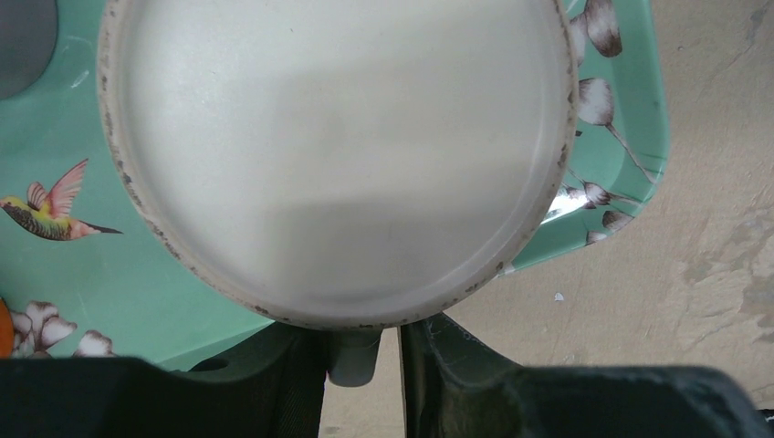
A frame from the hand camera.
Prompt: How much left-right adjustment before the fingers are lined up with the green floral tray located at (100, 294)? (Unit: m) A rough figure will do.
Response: left by 0.15

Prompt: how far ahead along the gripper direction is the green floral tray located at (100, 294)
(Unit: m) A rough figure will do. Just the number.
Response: 0.03

